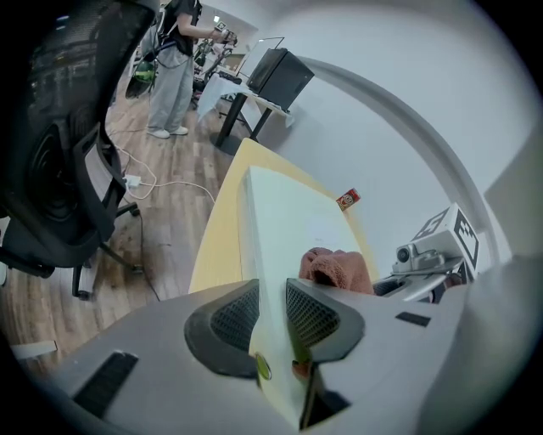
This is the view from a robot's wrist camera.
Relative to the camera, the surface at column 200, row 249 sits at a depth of 13.6cm.
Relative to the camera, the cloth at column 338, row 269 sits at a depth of 8.1cm.
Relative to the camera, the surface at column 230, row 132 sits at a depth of 168.2cm.
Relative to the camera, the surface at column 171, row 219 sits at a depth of 77.2cm.
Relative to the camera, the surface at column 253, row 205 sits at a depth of 14.7cm.
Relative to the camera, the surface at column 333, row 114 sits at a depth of 101.6cm.
